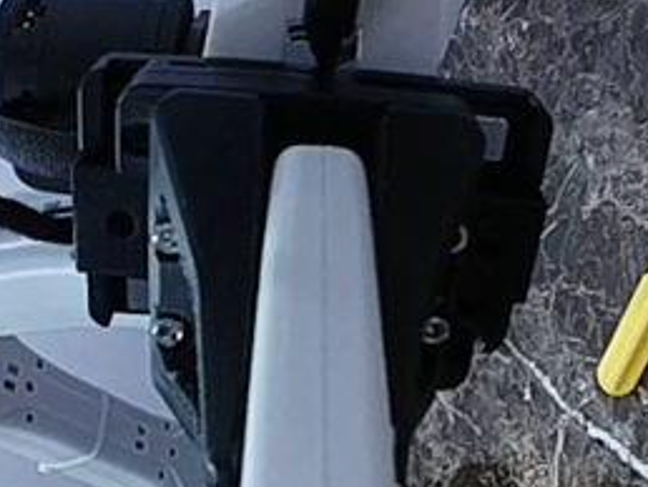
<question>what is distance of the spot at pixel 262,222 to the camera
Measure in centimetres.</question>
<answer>13.8</answer>
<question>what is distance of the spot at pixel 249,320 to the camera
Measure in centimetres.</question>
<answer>12.6</answer>
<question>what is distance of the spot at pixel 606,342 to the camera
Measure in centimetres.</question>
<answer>39.2</answer>
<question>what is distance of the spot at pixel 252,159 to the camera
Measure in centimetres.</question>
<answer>14.7</answer>
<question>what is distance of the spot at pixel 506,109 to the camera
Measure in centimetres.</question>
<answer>17.9</answer>
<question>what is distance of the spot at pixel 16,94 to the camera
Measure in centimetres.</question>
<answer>24.2</answer>
